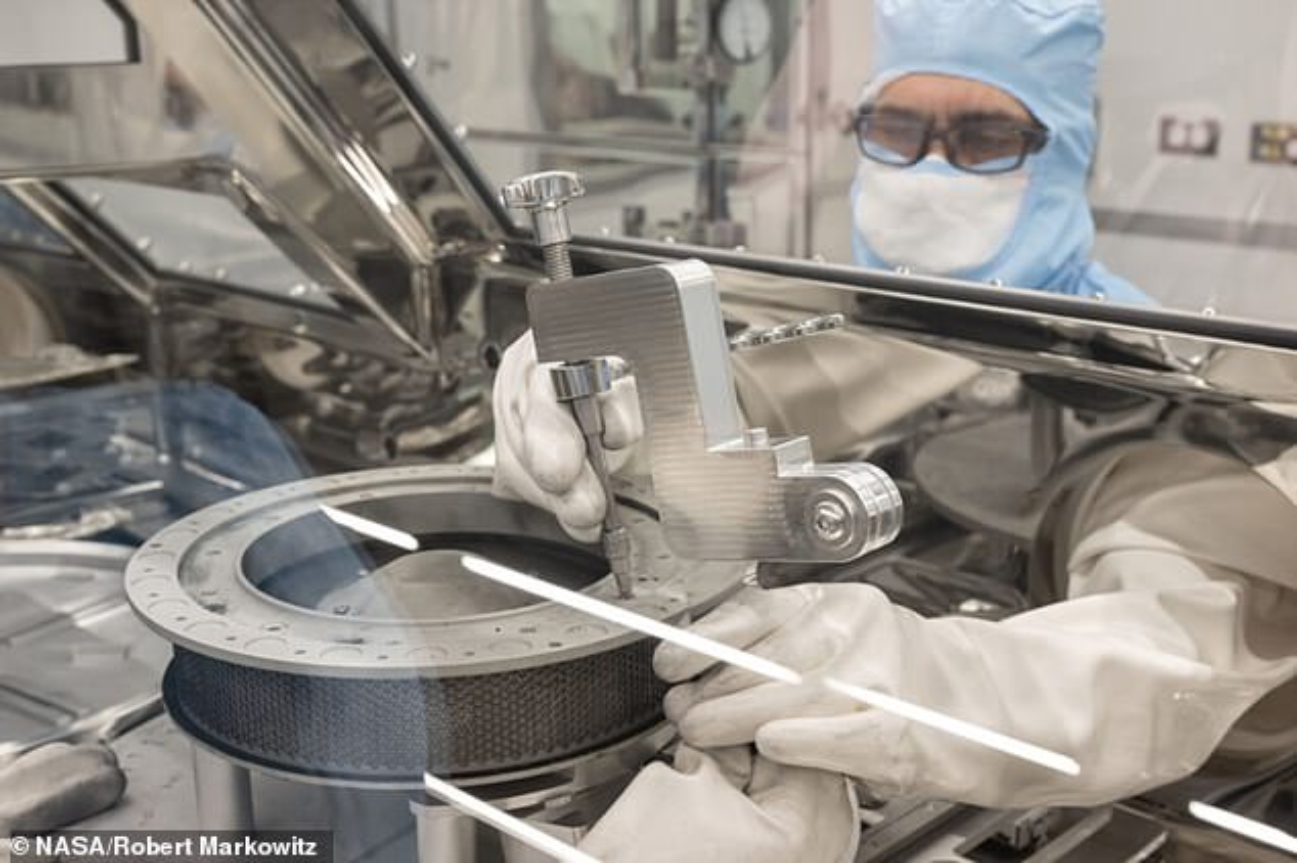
- depth of point (309, 99): 1.60 m
- the safety glasses camera distance: 1.72 m
- the white face mask z distance from camera: 1.63 m
